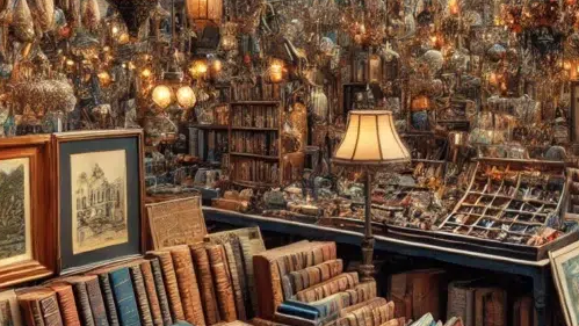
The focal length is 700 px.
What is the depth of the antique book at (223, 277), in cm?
307.8
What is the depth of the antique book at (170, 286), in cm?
288.1
